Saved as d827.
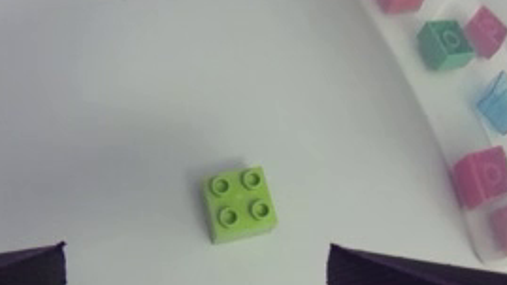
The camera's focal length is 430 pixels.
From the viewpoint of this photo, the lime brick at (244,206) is twenty-one centimetres away.
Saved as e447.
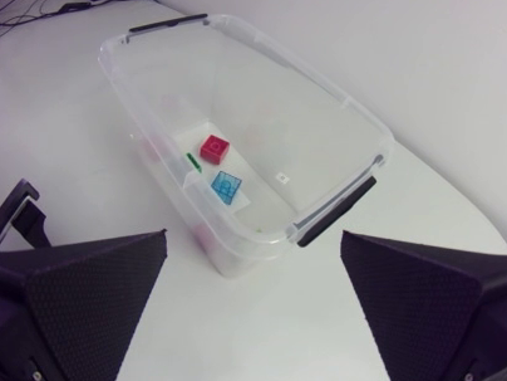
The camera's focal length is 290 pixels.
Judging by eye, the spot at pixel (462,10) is thirty-one centimetres from the camera.
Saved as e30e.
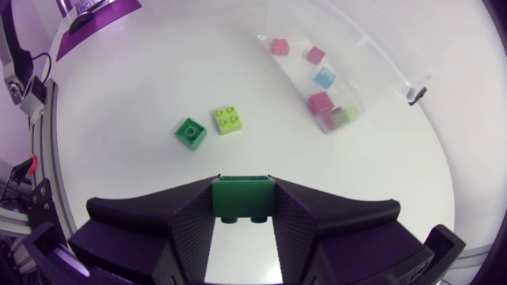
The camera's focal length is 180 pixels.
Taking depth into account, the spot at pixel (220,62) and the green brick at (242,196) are twenty-nine centimetres apart.
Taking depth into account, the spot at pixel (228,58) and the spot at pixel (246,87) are eight centimetres apart.
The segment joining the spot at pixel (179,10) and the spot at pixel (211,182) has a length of fifty-one centimetres.
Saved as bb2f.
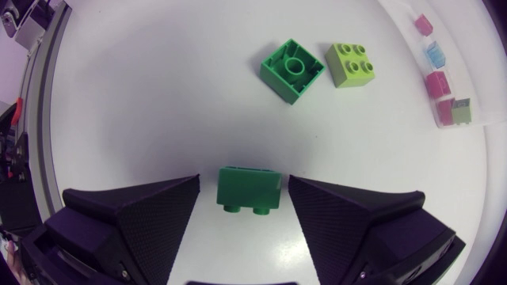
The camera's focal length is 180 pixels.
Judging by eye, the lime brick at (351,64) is eleven centimetres from the camera.
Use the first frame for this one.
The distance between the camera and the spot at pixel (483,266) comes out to twenty-four centimetres.
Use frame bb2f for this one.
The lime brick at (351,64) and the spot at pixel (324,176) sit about nine centimetres from each other.
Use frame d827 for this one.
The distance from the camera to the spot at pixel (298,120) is twenty-six centimetres.
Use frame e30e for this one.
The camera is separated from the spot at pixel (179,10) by thirty-nine centimetres.
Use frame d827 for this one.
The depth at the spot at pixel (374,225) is twenty-four centimetres.
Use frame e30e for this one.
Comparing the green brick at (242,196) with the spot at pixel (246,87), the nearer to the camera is the green brick at (242,196).
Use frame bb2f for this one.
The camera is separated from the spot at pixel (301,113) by thirteen centimetres.
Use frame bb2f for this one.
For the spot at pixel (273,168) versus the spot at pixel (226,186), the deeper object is the spot at pixel (273,168).
